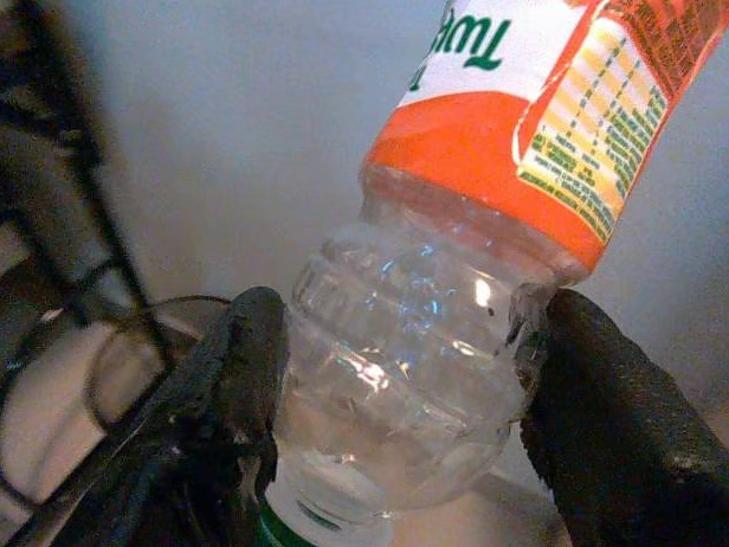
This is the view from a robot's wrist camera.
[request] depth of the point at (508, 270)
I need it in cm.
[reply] 7.8 cm
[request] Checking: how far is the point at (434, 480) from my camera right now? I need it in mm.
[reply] 85 mm
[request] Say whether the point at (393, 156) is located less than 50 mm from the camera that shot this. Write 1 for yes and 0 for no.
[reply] 0
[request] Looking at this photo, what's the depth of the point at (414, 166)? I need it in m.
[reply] 0.076 m
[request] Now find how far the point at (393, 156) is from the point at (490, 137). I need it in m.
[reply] 0.016 m
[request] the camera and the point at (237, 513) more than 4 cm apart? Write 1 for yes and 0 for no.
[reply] 1
